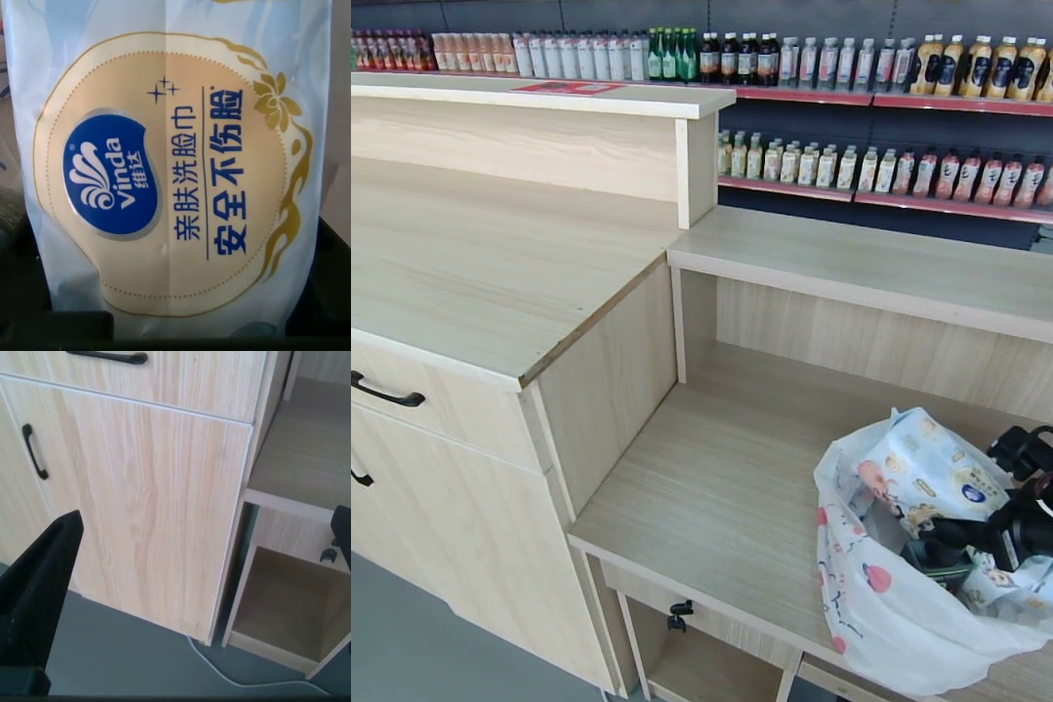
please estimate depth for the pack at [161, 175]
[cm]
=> 5.7cm
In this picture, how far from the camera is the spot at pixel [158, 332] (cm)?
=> 6.5cm
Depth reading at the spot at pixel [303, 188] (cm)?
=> 6.5cm
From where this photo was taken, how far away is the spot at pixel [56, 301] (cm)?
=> 6.6cm
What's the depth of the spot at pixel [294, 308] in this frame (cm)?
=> 7.5cm
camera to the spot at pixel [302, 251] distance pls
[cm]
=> 6.9cm
